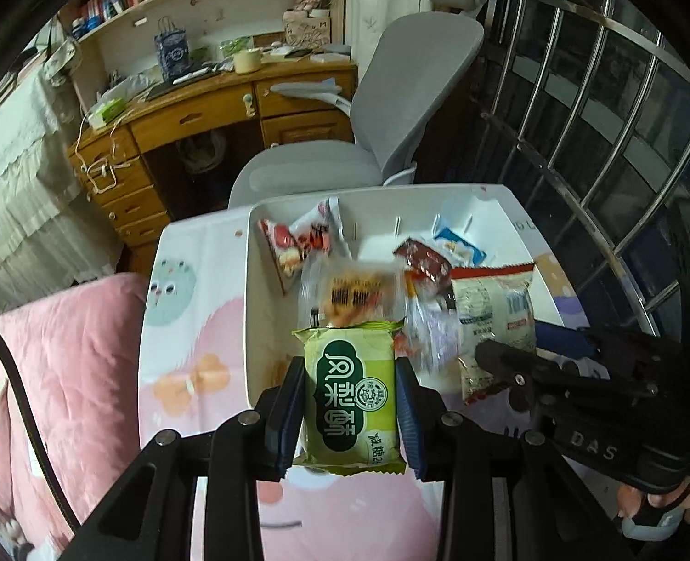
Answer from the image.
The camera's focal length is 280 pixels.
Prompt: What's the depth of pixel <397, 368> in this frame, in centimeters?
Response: 10.8 centimeters

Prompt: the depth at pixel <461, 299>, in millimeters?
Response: 152 millimeters

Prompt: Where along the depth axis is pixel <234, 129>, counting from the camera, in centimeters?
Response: 120.7 centimeters

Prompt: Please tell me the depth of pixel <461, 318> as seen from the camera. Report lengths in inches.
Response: 5.9 inches

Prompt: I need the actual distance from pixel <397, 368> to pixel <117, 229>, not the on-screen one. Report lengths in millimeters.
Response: 1483 millimeters

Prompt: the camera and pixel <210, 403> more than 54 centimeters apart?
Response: no

